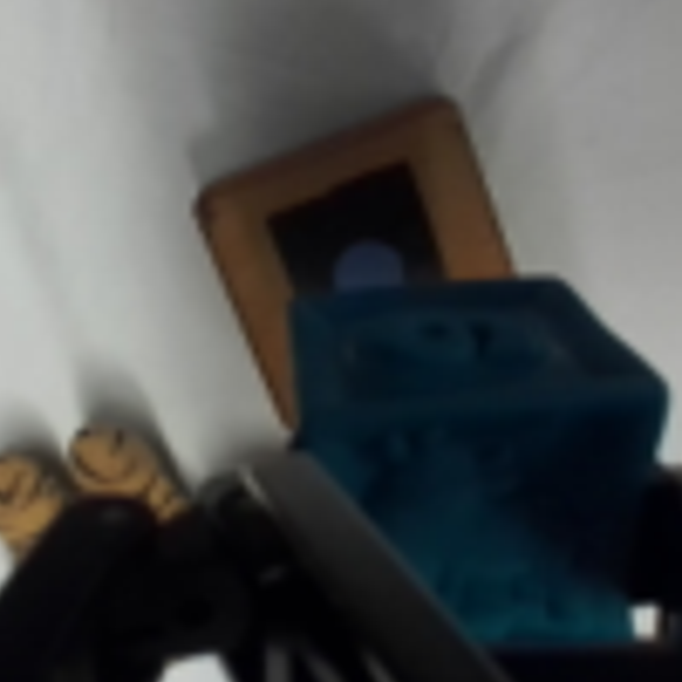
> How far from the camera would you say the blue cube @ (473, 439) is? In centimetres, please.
Approx. 12 centimetres
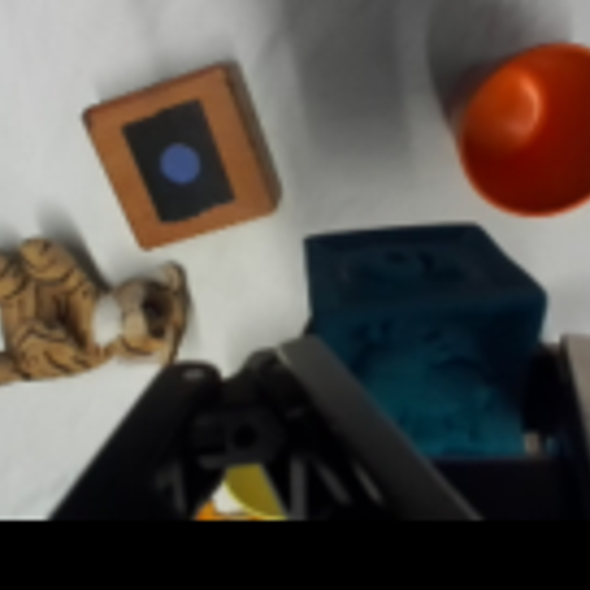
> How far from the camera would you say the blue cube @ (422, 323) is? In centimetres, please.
Approx. 12 centimetres
